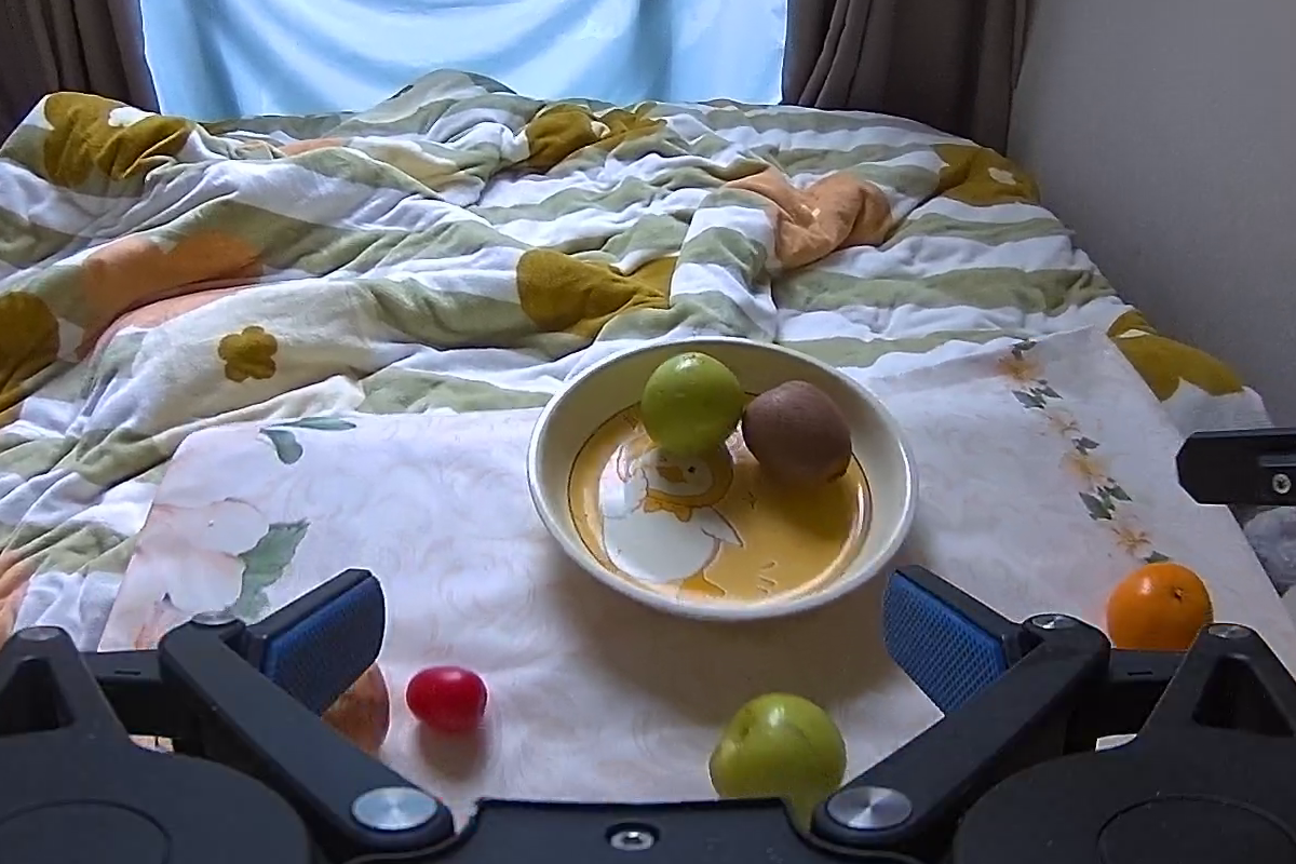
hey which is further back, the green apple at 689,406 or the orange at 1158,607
The green apple
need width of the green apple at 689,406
51 mm
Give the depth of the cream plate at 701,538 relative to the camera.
390 mm
